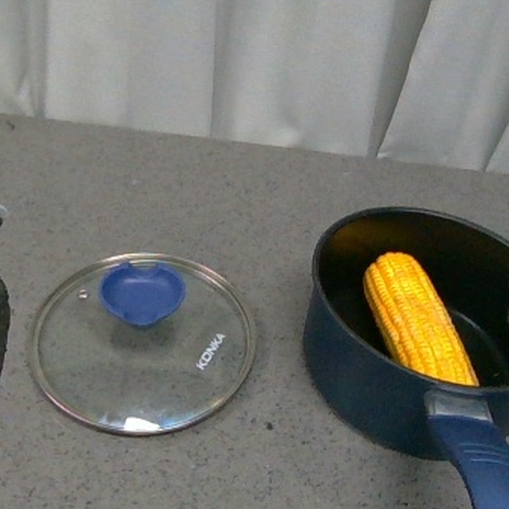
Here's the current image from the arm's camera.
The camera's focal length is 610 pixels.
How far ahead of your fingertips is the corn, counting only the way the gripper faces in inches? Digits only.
9.0
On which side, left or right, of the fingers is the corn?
right
